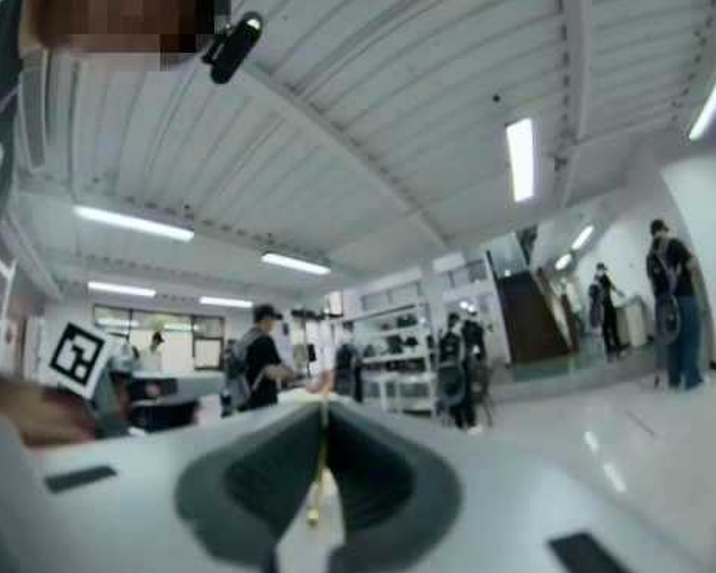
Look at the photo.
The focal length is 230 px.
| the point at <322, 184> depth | 2.40 m |
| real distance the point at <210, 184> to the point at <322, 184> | 1.19 m |
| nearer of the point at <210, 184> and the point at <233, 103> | the point at <233, 103> |
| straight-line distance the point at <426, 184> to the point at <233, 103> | 2.18 m |
